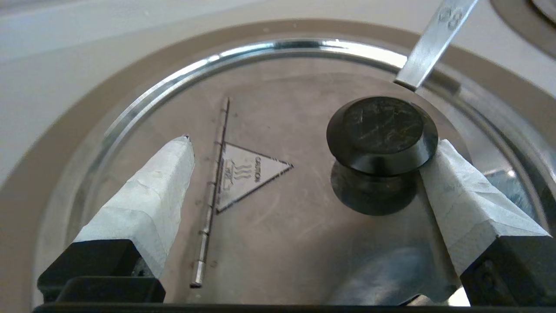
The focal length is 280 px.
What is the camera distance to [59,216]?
0.447ft

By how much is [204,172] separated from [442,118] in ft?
0.48

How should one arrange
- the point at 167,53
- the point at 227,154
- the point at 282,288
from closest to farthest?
the point at 282,288, the point at 227,154, the point at 167,53

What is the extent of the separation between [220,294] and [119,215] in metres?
0.06

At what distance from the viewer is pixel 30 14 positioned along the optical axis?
8.66 inches

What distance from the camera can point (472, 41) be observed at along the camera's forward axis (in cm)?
21.8

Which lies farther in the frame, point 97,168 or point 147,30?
point 147,30

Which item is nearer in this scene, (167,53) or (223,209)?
(223,209)

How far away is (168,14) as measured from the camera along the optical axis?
0.25m

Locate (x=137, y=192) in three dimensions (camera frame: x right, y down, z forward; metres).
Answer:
(-0.045, 0.010, 0.090)

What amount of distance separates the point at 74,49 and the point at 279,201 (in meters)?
0.22

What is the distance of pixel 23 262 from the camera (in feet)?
0.41

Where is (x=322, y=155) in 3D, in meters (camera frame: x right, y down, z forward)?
(0.025, -0.002, 0.160)

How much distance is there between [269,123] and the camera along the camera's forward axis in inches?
6.88

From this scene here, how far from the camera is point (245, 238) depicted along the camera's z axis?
135 mm

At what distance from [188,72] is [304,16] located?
12.1 cm

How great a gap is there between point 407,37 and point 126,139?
0.21m

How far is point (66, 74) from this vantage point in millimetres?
214

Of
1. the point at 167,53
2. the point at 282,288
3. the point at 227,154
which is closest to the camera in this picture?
the point at 282,288

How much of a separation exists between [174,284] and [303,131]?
105 millimetres

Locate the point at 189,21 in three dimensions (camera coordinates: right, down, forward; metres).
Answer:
(-0.079, -0.123, 0.250)

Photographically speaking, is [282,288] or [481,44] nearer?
[282,288]

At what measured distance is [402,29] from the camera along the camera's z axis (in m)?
0.22
